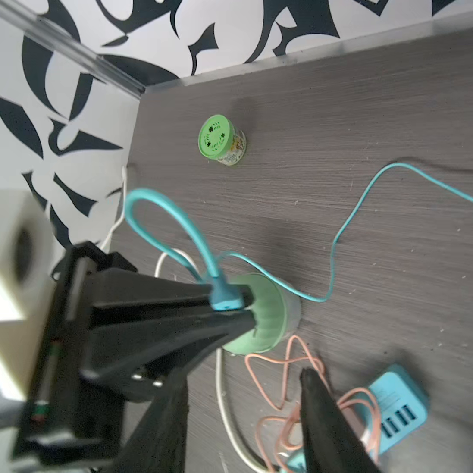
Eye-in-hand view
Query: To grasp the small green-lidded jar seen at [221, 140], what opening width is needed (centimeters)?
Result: 8.3 cm.
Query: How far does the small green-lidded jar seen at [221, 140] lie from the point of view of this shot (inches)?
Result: 18.2 in.
